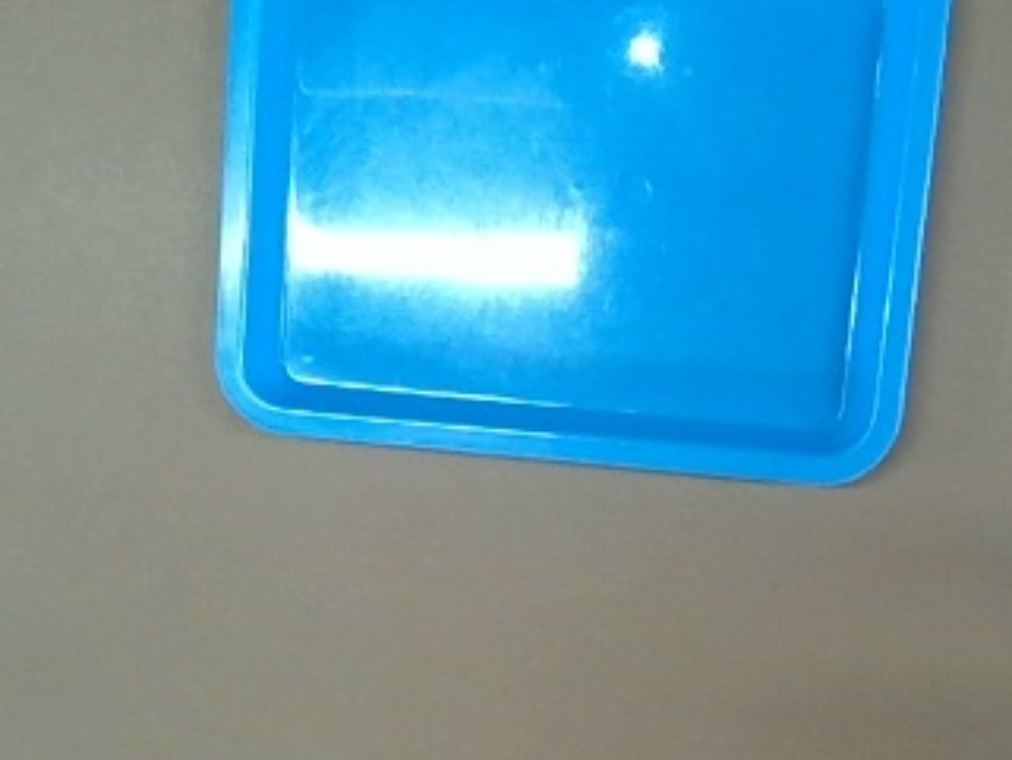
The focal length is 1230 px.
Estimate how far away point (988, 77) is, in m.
0.59
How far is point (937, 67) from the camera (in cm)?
56.4
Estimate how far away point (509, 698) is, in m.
0.64
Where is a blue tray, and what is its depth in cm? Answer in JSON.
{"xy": [578, 156], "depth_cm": 59.9}
